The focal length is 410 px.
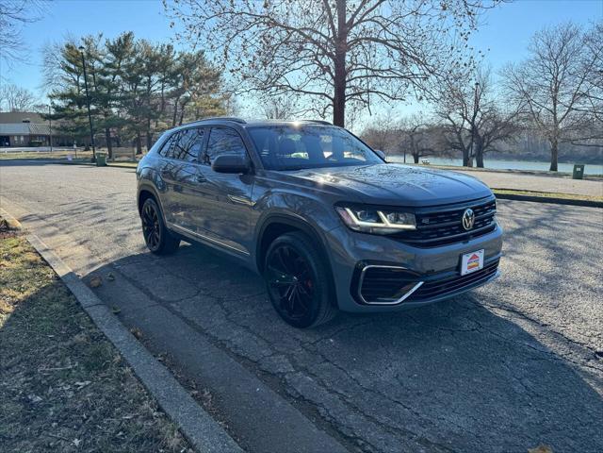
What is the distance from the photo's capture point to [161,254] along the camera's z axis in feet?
19.0

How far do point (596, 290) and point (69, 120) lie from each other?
1987 inches

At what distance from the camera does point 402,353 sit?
3.12m

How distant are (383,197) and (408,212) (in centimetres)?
20

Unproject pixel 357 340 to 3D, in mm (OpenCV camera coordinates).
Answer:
(457, 927, 3346)

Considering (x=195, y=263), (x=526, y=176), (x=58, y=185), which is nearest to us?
(x=195, y=263)

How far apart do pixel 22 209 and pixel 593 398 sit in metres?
11.2

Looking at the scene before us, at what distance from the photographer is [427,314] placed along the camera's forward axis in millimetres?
3746

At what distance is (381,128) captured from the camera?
61.8 metres

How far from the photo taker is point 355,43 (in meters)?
11.9

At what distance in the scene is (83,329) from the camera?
3.45 meters

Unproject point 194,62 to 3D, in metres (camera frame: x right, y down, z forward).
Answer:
(-10.34, -15.80, 39.62)

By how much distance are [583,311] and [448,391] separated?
1.99m

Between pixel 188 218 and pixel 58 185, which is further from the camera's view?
pixel 58 185

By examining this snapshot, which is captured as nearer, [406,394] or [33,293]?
[406,394]

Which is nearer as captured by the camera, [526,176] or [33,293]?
[33,293]

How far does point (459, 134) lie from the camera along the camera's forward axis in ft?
173

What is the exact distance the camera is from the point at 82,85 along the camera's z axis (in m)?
42.6

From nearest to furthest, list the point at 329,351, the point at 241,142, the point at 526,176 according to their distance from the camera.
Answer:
1. the point at 329,351
2. the point at 241,142
3. the point at 526,176

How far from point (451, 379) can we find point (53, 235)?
6.92 m

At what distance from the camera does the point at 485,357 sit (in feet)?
9.96

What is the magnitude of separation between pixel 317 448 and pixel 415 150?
66.7 metres

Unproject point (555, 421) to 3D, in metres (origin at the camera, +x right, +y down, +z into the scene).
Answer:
(1.46, 1.12, 2.36)
